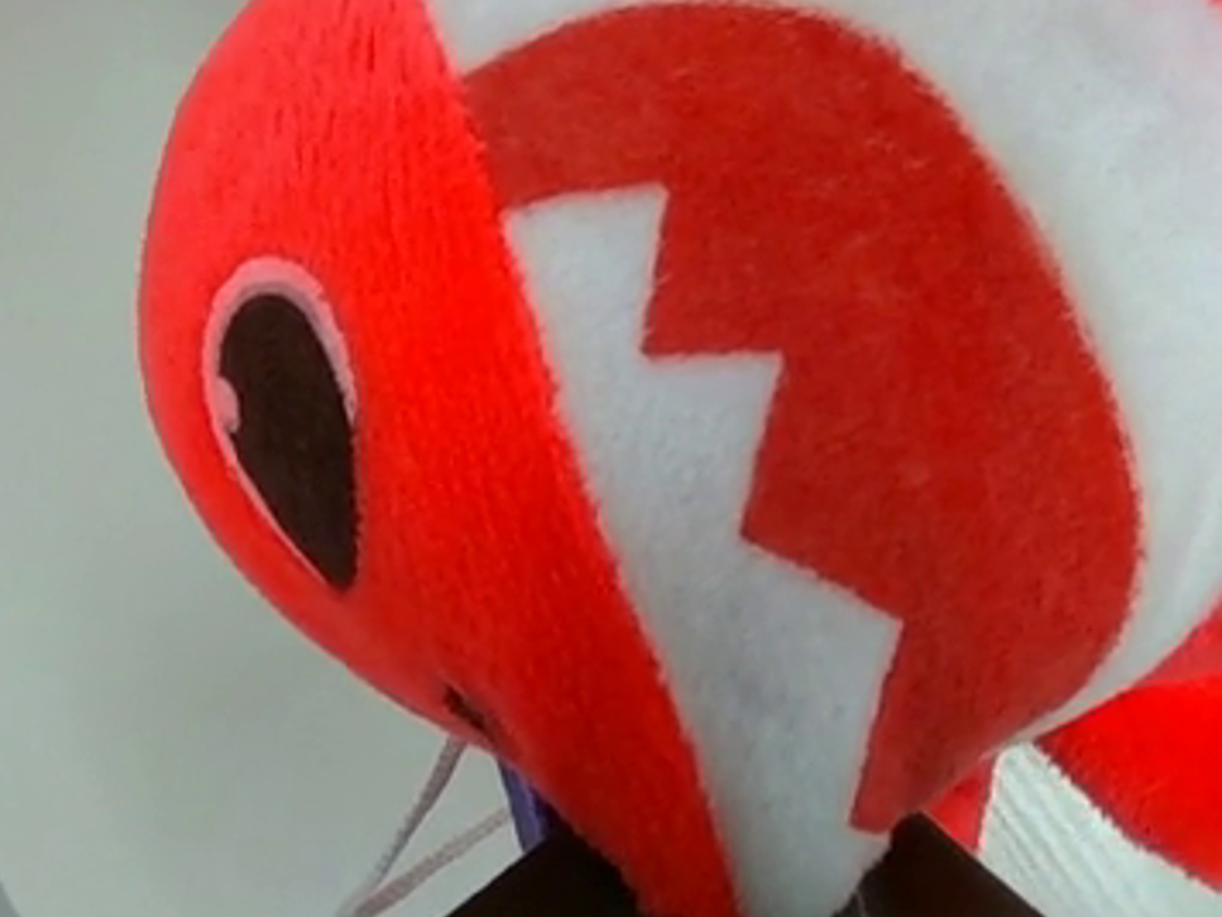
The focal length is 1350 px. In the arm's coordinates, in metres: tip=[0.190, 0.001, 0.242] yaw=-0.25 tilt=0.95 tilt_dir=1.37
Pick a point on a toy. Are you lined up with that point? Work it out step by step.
Toy: pixel (794, 331)
Spot straight below the gripper: (827, 697)
Gap right in the image ≈ 0.008 m, after correcting for the viewing angle (in raw pixels, the point is left of the landing spot)
Gap up in the image ≈ 0.028 m
Image right, in the arm's axes = (cos(yaw), sin(yaw)) = (cos(-0.25), sin(-0.25)) = (0.969, -0.247)
Image up, in the arm's axes = (-sin(yaw), cos(yaw)) = (0.247, 0.969)
Move = gap right × image right + gap up × image up = 0.008 × (0.969, -0.247) + 0.028 × (0.247, 0.969) = (0.015, 0.025) m
Target = tip + move = (0.190, 0.001) + (0.015, 0.025) = (0.205, 0.026) m
Distance to move = √(0.015² + 0.025²) = 0.029 m
Lined up (within 0.02 m)? 0.029 ≥ 0.02, so no
